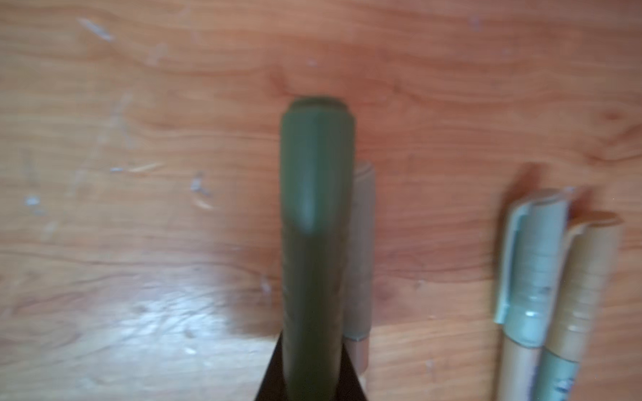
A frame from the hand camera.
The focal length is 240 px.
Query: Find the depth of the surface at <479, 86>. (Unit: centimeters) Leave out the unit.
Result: 9
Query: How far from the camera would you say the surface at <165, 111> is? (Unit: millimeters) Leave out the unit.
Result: 73
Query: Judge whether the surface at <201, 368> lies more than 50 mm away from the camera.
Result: Yes
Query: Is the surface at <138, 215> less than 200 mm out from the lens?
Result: Yes
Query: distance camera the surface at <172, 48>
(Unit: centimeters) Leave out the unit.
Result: 7
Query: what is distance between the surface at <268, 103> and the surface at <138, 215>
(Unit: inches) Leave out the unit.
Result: 2
